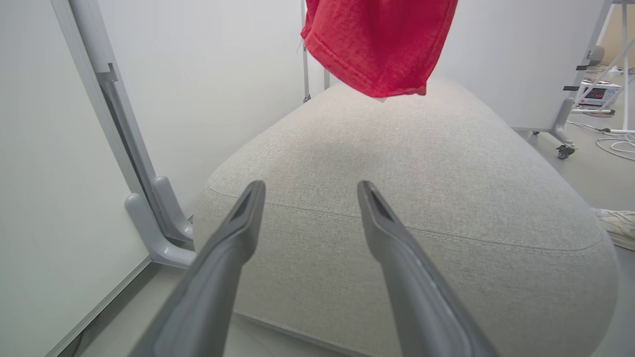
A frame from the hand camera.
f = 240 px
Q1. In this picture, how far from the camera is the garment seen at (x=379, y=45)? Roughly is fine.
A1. About 24 cm

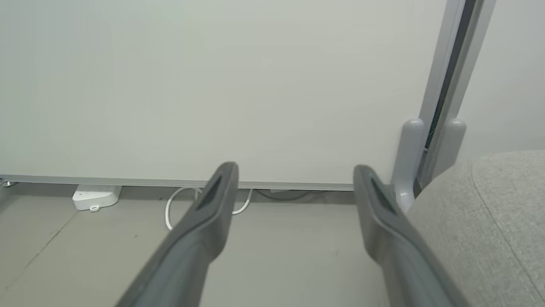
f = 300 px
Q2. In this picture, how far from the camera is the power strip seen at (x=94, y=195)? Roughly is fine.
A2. About 73 cm

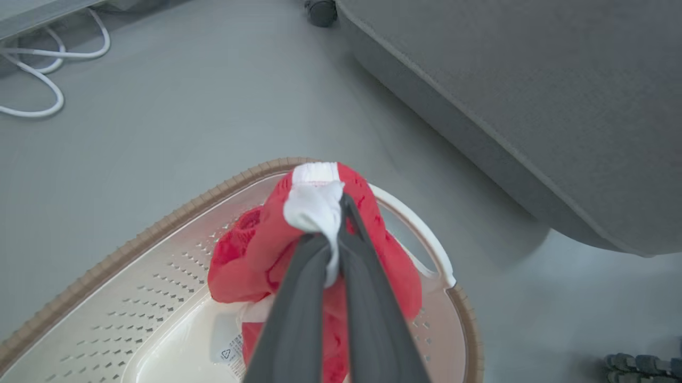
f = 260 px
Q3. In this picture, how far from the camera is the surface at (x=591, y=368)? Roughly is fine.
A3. About 36 cm

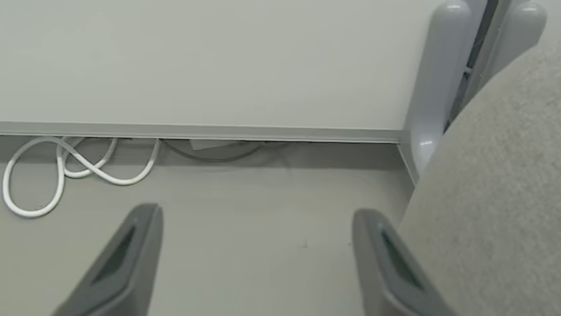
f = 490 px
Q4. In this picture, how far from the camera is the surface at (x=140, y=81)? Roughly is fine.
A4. About 56 cm

